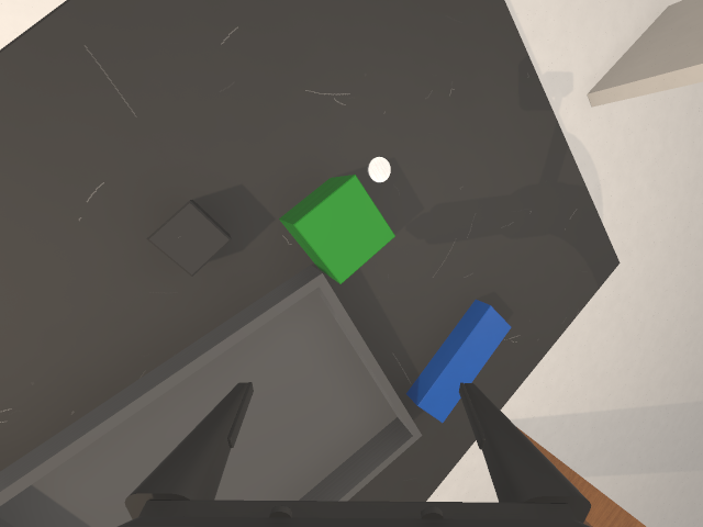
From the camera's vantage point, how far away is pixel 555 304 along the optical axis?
1.299 feet

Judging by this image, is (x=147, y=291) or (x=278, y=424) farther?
(x=278, y=424)

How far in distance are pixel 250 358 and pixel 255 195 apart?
0.127m

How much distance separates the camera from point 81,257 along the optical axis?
21.3 centimetres

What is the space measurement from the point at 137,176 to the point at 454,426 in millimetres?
380

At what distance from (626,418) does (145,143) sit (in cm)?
252.9

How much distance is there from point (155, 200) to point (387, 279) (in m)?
0.190

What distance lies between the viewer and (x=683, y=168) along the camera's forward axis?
1.613 meters

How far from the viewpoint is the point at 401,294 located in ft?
1.019

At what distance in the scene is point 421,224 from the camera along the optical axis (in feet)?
0.997

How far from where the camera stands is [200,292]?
24.4 centimetres

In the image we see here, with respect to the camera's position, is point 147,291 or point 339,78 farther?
point 339,78

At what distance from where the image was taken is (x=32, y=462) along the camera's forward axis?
206 mm

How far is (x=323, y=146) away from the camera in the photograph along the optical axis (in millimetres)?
257

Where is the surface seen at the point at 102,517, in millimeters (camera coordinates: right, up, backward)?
(-183, -187, -245)

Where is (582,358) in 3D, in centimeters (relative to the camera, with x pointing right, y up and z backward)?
(110.7, -45.5, -159.7)

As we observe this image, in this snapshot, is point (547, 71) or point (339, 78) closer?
point (339, 78)
